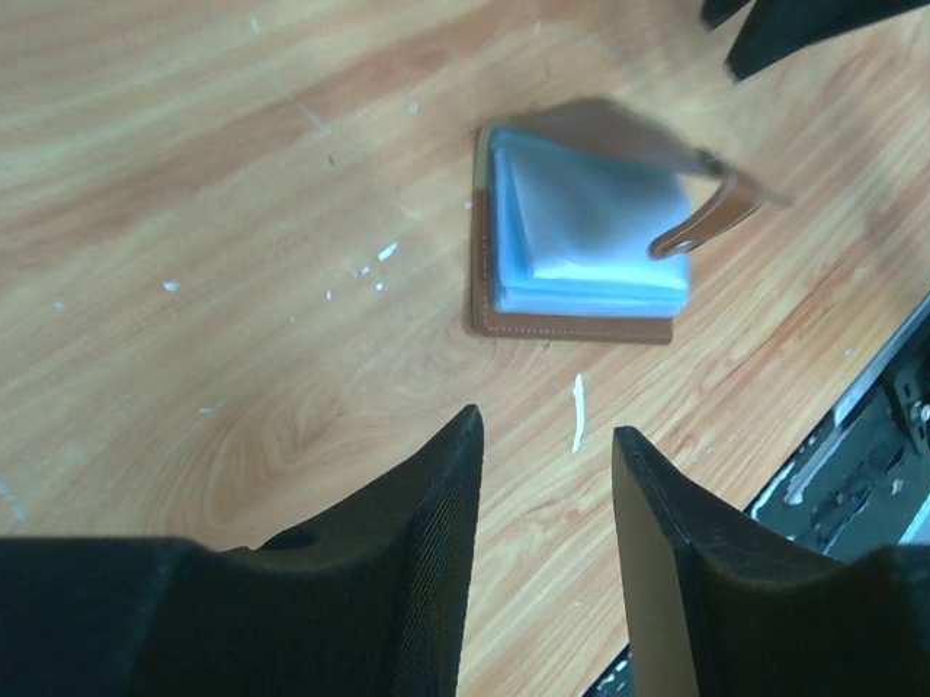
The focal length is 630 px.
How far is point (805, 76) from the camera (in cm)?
35.3
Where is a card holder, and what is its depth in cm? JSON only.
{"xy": [593, 279], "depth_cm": 24.9}
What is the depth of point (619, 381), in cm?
28.8
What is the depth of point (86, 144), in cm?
18.0
